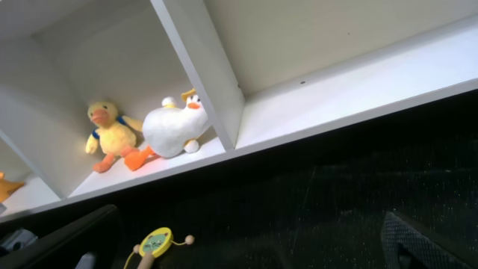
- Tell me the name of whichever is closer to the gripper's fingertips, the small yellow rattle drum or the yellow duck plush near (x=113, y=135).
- The small yellow rattle drum.
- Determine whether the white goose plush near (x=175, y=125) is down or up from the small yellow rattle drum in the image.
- Up.
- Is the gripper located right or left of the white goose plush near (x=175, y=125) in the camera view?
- Right.
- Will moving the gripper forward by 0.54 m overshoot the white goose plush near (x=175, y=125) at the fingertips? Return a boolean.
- True
